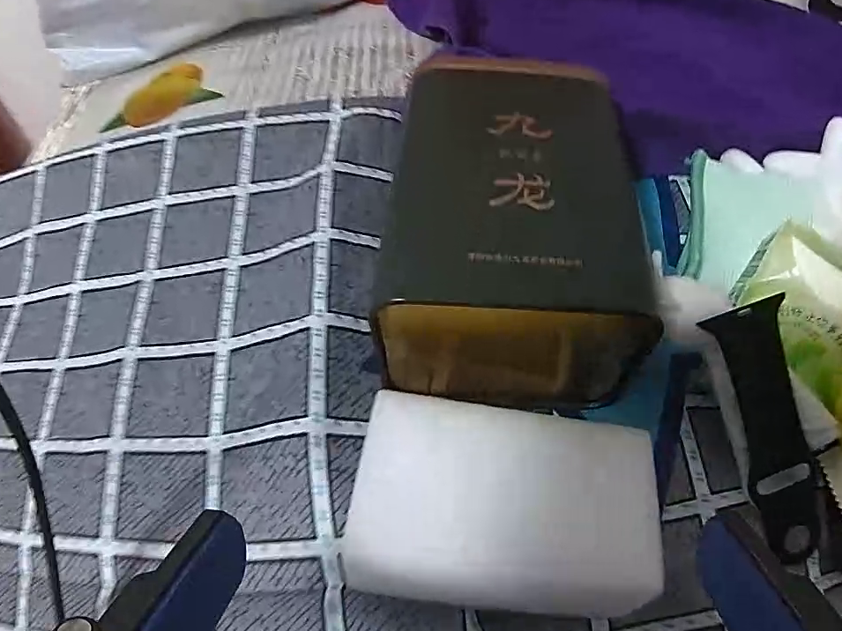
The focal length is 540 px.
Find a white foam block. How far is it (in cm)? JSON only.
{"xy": [505, 499], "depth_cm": 13.4}
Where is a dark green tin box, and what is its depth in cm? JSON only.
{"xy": [518, 234], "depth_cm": 14.5}
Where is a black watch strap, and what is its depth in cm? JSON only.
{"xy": [774, 419], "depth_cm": 16.0}
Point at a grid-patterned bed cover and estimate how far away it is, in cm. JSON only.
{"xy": [130, 322], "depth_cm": 19.6}
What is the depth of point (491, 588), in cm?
12.7
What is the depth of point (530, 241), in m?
0.143
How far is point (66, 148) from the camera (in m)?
0.263
